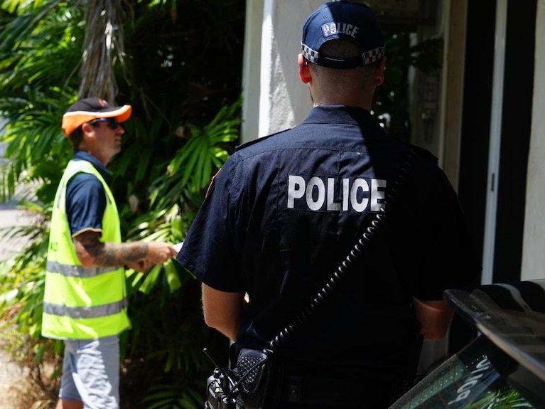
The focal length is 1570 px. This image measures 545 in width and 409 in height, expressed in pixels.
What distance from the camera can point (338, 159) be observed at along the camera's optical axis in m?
4.42

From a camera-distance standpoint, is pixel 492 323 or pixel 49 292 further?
pixel 49 292

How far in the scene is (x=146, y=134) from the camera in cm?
1160

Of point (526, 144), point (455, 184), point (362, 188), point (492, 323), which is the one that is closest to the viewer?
point (492, 323)

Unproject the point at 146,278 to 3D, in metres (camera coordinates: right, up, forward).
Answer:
(-0.79, -0.46, 9.86)

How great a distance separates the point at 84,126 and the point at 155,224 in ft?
6.58

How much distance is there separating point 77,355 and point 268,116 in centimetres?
159

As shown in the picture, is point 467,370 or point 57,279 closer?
point 467,370

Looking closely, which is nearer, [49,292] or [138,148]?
[49,292]

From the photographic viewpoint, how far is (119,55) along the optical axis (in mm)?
10628

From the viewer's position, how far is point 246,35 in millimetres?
10046

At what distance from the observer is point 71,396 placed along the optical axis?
8518 mm

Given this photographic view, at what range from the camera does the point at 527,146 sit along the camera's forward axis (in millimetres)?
7772

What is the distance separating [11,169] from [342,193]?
8.52 m

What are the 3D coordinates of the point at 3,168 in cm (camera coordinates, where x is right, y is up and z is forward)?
(-221, 29, 1288)

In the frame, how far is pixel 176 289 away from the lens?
990cm

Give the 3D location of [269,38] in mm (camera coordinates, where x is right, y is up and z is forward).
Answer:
(-15, 846, 8016)

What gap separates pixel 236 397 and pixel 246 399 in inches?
4.6

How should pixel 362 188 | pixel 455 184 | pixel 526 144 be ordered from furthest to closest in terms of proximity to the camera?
pixel 455 184, pixel 526 144, pixel 362 188

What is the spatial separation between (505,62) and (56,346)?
3.79 meters

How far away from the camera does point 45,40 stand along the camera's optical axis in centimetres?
1318

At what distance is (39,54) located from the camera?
505 inches

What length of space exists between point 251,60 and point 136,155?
1999mm
